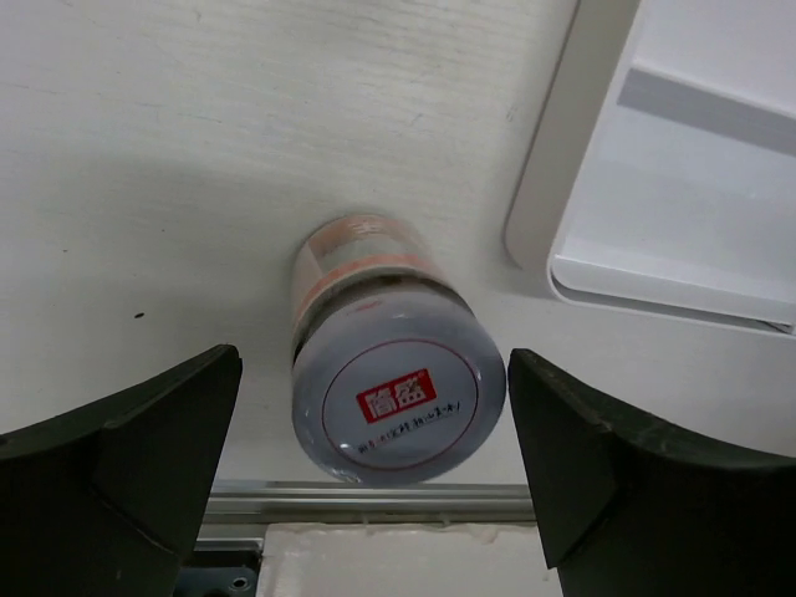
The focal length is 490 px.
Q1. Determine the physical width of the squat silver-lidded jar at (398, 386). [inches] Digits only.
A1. 2.1

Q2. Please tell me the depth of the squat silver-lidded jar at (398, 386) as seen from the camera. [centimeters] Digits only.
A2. 12.6

